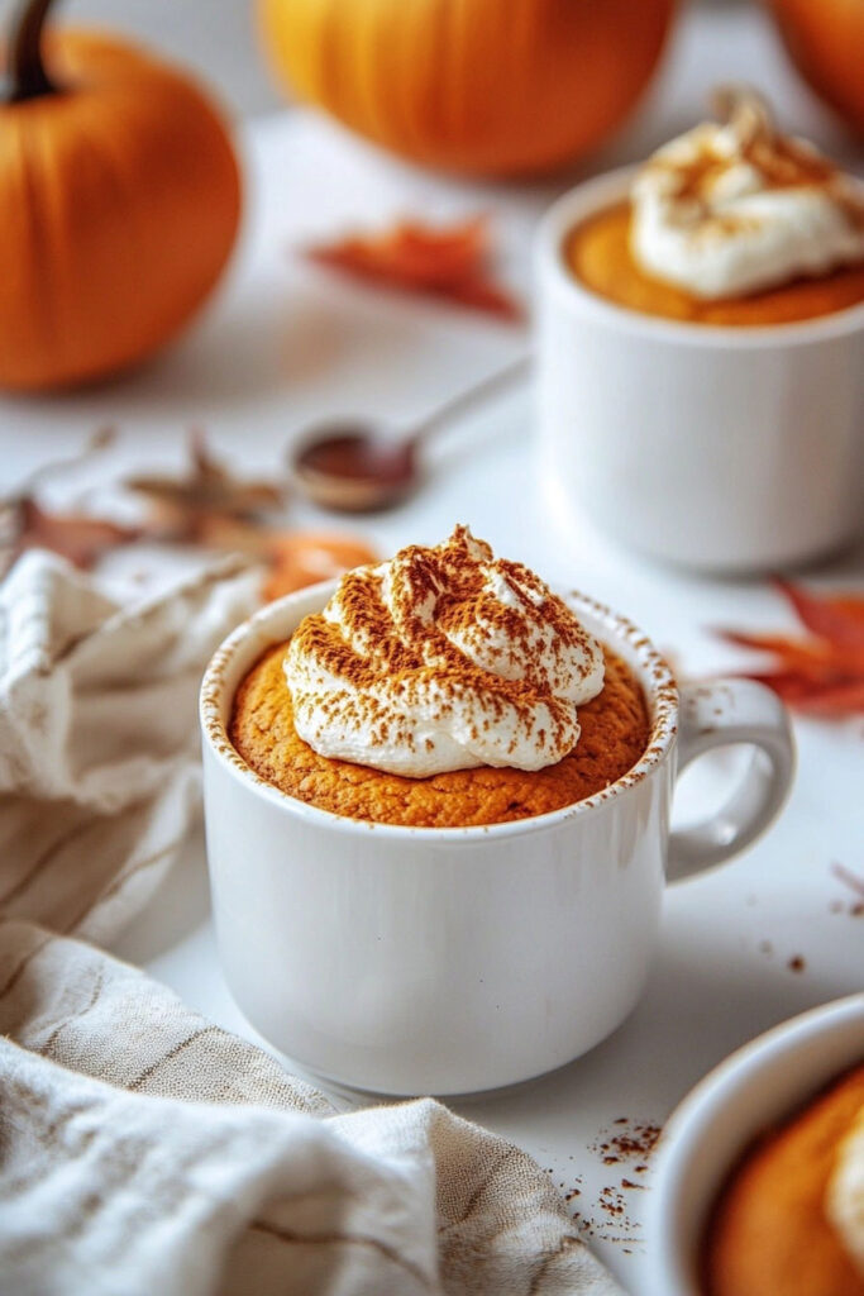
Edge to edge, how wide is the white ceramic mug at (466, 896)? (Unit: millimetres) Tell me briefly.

About 99mm across.

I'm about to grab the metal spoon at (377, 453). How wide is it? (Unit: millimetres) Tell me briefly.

Probably around 25mm.

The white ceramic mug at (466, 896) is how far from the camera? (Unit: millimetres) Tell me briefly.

438mm from the camera.

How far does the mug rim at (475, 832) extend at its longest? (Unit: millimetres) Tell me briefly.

Around 91mm, longest side.

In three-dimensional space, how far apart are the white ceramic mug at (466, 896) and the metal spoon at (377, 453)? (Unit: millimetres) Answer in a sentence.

They're about 270mm apart.

